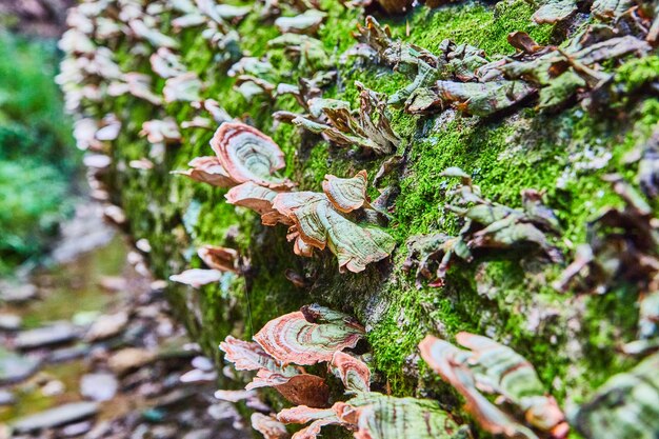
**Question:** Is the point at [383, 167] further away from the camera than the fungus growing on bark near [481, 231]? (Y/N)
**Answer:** Y.

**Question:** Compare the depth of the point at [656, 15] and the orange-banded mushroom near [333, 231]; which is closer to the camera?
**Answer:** The point at [656, 15].

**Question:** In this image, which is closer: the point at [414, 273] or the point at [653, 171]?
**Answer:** The point at [653, 171].

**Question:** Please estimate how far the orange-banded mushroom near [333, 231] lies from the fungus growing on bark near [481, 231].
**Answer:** 7.5 centimeters.

